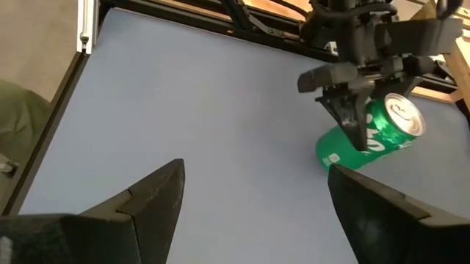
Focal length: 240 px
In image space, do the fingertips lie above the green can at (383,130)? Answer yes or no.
no
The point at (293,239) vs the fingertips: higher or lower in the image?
lower
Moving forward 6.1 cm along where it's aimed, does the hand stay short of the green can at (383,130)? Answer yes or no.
yes
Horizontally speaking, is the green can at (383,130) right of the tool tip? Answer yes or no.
yes
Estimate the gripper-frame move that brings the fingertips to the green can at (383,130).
14.6 cm to the right; 3.1 cm down; 14.3 cm forward
